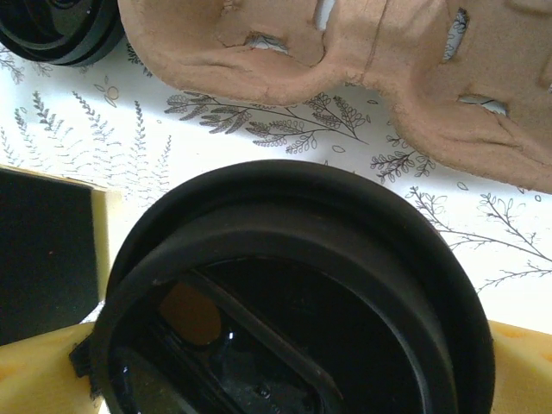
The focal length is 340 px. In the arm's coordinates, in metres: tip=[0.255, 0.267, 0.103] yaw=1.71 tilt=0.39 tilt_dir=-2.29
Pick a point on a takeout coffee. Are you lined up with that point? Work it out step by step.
Takeout coffee: pixel (293, 285)
Going straight down, the gripper lands at: (282, 335)
Error right in the image ≈ 0.007 m
Error up in the image ≈ 0.022 m
Image right, in the arm's axes = (cos(yaw), sin(yaw)) = (cos(1.71), sin(1.71)) = (-0.139, 0.990)
Image up, in the arm's axes = (-sin(yaw), cos(yaw)) = (-0.990, -0.139)
Move = error right × image right + error up × image up = 0.007 × (-0.139, 0.990) + 0.022 × (-0.990, -0.139) = (-0.023, 0.004) m
Target = tip + move = (0.255, 0.267) + (-0.023, 0.004) = (0.232, 0.271) m
Length of the move = √((-0.023)² + 0.004²) = 0.023 m
Lined up (within 0.02 m)? 0.023 ≥ 0.02, so no
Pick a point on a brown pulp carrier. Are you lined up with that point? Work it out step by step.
Brown pulp carrier: pixel (414, 78)
Going straight down, the gripper lands at: (282, 335)
Error right in the image ≈ 0.038 m
Error up in the image ≈ 0.077 m
Image right, in the arm's axes = (cos(yaw), sin(yaw)) = (cos(1.71), sin(1.71)) = (-0.139, 0.990)
Image up, in the arm's axes = (-sin(yaw), cos(yaw)) = (-0.990, -0.139)
Move = error right × image right + error up × image up = 0.038 × (-0.139, 0.990) + 0.077 × (-0.990, -0.139) = (-0.082, 0.027) m
Target = tip + move = (0.255, 0.267) + (-0.082, 0.027) = (0.173, 0.294) m
Length of the move = √((-0.082)² + 0.027²) = 0.086 m
Lined up (within 0.02 m)? 0.086 ≥ 0.02, so no
